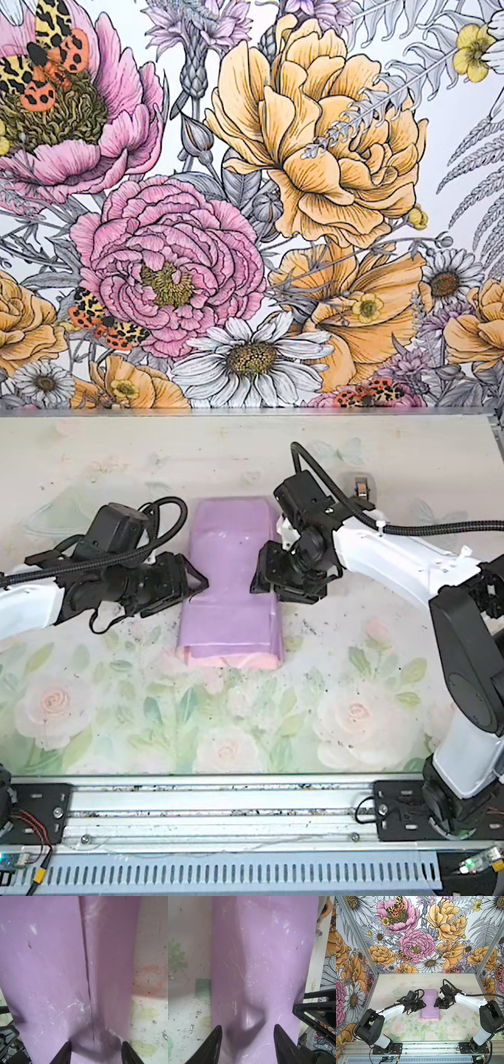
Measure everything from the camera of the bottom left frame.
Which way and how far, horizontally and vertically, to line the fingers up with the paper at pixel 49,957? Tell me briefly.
Move 3.0 cm left and 7.6 cm up.

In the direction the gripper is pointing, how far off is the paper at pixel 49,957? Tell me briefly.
Approx. 0.5 cm.

